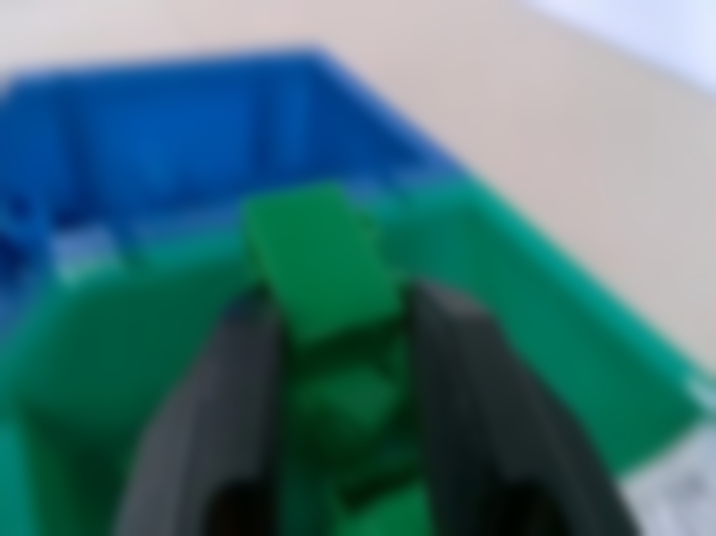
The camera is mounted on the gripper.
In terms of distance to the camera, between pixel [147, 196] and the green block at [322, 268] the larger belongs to pixel [147, 196].
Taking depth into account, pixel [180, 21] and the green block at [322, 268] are 52.0 centimetres apart.
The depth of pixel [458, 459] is 6.7 centimetres.
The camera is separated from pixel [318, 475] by 18.5 centimetres.
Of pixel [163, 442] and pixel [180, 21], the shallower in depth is pixel [163, 442].
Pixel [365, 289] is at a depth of 9.1 centimetres.
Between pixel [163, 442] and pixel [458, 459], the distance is 3.3 centimetres.
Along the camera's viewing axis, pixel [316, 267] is 9.3 centimetres out.
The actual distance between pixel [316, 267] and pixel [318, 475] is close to 11.4 centimetres.
